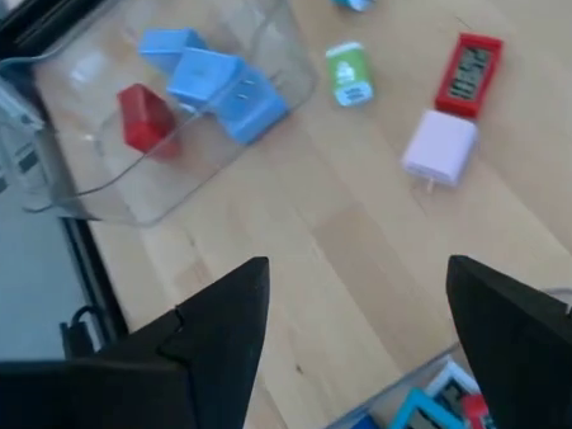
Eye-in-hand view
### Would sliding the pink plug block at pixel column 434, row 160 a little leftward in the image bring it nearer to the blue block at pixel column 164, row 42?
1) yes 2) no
1) yes

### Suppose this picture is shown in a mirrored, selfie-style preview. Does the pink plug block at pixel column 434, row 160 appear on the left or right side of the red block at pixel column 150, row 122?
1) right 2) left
2) left

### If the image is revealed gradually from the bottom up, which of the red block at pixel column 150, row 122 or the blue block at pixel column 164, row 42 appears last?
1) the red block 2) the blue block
2) the blue block

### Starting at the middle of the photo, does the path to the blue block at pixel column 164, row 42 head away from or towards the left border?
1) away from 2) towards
2) towards

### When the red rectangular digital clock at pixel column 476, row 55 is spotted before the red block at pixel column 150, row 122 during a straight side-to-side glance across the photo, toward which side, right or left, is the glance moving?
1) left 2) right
1) left

